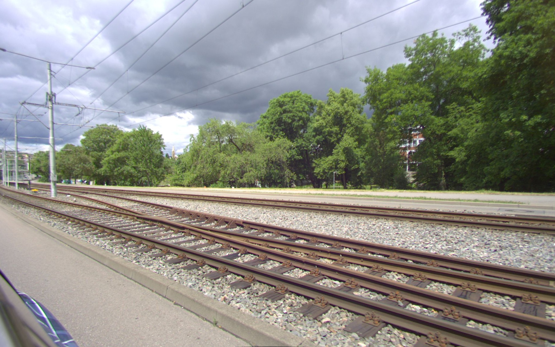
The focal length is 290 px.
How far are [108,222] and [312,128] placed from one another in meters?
37.9

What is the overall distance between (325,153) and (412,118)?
795 inches

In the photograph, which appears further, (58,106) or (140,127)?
(140,127)

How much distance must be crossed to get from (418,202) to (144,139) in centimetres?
5365

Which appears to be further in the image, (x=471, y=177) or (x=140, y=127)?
(x=140, y=127)

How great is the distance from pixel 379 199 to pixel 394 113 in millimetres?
25000

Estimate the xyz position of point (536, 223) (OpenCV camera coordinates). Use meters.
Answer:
(7.00, 1.32, 7.65)

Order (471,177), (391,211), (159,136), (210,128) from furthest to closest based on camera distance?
(159,136)
(210,128)
(471,177)
(391,211)

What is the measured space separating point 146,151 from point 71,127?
109 ft

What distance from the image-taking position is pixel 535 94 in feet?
56.4

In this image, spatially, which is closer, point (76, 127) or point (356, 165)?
point (76, 127)

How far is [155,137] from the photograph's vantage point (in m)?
67.9

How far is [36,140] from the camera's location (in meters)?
43.7

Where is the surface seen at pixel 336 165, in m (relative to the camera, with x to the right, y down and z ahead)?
(9.70, -1.02, 44.32)

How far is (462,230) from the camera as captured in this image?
6911mm

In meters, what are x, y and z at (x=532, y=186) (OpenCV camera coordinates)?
(27.17, 1.47, 30.17)

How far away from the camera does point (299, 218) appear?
9.48 meters

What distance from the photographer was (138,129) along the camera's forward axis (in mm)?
56119

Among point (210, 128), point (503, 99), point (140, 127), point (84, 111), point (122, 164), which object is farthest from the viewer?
point (122, 164)

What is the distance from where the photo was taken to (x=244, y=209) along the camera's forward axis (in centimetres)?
1234

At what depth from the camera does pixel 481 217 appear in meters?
8.52

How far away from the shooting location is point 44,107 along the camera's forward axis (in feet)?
76.0

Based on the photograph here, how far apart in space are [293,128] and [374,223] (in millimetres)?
37917
